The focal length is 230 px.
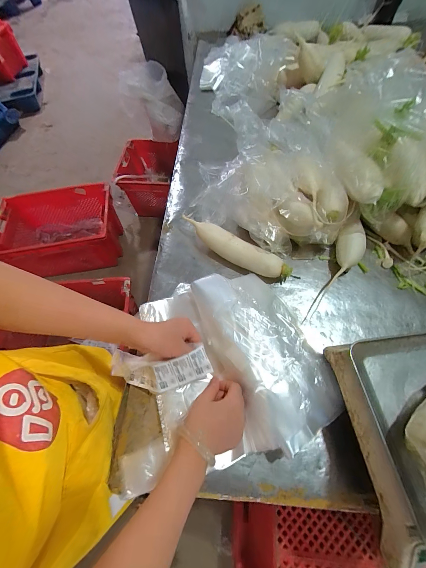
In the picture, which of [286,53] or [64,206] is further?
[64,206]

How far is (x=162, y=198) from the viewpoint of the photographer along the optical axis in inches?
61.94

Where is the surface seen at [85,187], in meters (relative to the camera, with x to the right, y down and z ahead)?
(-0.816, -0.620, 1.512)

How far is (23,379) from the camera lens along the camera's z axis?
0.271 m

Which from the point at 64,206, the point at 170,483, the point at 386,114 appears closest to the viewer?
the point at 170,483

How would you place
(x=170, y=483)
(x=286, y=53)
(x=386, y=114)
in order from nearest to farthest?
(x=170, y=483), (x=386, y=114), (x=286, y=53)

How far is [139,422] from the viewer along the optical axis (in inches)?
16.81

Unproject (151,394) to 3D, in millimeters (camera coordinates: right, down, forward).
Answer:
(-117, 211, 445)

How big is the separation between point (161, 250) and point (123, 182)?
112.8 cm

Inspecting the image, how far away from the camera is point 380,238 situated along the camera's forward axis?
576 millimetres

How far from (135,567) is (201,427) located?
0.463ft

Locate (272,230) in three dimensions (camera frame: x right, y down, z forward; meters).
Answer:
(0.132, -0.119, 0.523)

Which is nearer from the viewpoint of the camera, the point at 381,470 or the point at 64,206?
the point at 381,470

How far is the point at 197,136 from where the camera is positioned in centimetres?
85.2

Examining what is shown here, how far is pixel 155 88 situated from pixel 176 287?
1.516m

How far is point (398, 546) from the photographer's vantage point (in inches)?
11.61

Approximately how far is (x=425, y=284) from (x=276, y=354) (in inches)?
16.05

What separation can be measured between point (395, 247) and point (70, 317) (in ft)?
2.281

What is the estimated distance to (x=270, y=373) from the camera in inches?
14.70

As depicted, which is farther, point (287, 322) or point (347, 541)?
point (347, 541)

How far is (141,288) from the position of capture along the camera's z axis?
1.536 meters

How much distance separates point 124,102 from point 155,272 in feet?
4.871

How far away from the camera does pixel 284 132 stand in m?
0.522
